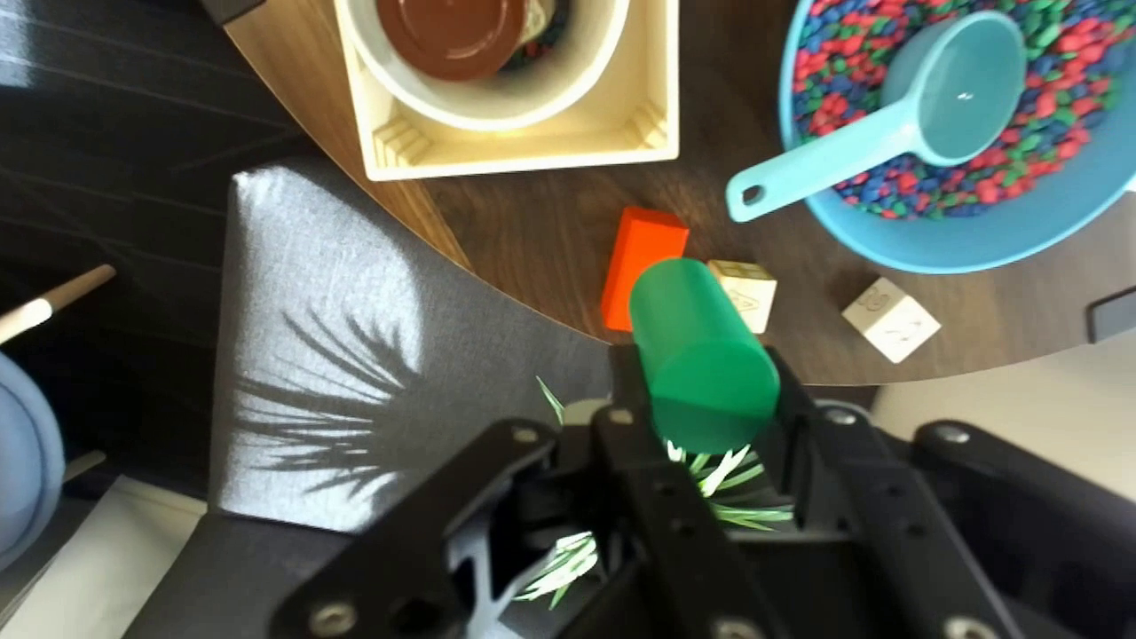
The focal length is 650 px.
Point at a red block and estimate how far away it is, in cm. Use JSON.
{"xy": [652, 233], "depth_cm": 32.1}
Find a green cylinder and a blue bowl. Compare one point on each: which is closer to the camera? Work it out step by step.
Green cylinder: at (712, 378), depth ≈ 13.8 cm
Blue bowl: at (956, 245), depth ≈ 31.0 cm
Depths: 13.8 < 31.0
Closer to the camera: green cylinder
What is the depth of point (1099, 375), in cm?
89.2
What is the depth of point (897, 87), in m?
0.280
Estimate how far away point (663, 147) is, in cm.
27.5
